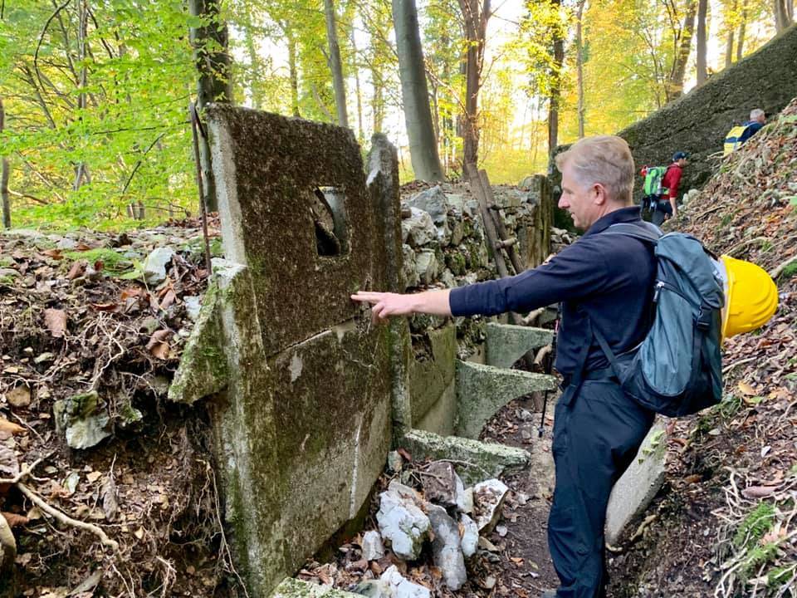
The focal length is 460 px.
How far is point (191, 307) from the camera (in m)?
2.115
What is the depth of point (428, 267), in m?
4.574
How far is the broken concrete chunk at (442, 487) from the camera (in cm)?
324.4
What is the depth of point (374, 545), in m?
2.746
